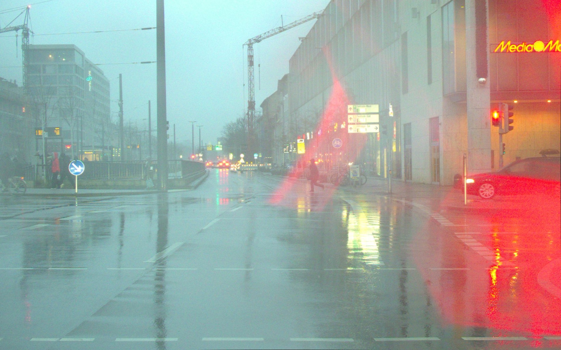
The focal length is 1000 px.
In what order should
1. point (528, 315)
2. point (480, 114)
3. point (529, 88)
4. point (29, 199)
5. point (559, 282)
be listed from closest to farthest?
point (528, 315)
point (559, 282)
point (29, 199)
point (480, 114)
point (529, 88)

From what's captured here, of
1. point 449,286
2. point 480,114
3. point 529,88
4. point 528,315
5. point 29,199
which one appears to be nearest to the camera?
point 528,315

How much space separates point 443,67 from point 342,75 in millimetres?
6517

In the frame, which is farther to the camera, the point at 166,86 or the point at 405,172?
the point at 405,172

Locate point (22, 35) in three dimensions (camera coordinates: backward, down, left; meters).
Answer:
(-38.57, -5.22, 9.85)

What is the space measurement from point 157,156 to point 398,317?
17412 millimetres

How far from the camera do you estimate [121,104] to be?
3956 centimetres

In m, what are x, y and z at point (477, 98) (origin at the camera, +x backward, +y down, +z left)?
(-45.50, -3.31, -9.05)

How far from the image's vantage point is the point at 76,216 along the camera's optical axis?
39371 millimetres

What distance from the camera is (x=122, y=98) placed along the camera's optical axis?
39555 mm

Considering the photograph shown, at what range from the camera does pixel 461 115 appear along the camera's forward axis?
2004 inches

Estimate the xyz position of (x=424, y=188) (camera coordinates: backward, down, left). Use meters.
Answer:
(-56.48, 0.96, -8.22)

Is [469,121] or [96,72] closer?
[96,72]

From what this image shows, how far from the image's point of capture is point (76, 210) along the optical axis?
3932 cm

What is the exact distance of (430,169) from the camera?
56462mm

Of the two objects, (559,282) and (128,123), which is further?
(128,123)

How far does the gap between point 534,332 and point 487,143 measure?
37.2m

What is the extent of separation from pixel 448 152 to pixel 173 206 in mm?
14944

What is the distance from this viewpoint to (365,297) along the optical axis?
56.5 m

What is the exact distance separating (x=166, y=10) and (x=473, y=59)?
46.3ft

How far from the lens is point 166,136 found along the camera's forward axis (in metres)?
45.5

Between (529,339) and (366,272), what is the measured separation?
48853 mm

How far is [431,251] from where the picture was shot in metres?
56.2
